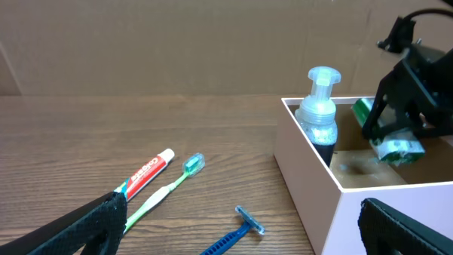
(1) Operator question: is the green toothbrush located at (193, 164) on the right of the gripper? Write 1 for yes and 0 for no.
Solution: 0
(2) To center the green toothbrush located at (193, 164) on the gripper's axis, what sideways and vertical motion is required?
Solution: left by 2.8 inches, down by 5.5 inches
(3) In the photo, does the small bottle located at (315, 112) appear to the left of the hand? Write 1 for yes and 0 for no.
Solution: 0
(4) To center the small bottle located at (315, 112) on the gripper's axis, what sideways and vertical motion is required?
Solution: right by 3.3 inches, down by 1.7 inches
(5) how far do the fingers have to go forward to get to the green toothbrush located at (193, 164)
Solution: around 8.5 inches
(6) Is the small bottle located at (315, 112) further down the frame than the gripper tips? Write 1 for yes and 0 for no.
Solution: 0
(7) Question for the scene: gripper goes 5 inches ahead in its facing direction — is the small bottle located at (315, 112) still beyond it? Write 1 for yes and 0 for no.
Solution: 1
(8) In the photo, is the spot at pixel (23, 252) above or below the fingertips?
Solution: below
